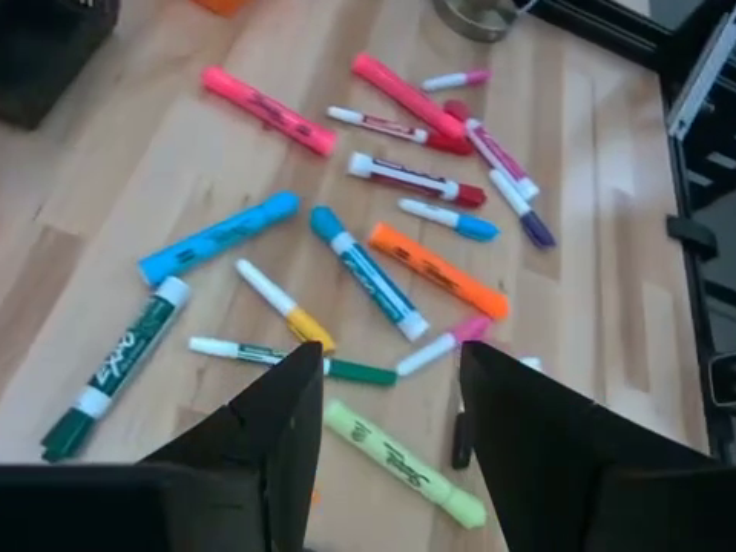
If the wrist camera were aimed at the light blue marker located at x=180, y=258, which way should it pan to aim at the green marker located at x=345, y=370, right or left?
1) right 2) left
1
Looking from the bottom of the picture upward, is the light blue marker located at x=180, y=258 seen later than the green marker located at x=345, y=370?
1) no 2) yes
2
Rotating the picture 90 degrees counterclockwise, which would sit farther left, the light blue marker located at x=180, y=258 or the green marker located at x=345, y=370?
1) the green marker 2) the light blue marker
2
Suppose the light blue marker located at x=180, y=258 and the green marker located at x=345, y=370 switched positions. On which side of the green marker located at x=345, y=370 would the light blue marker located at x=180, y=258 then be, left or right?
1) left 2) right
2
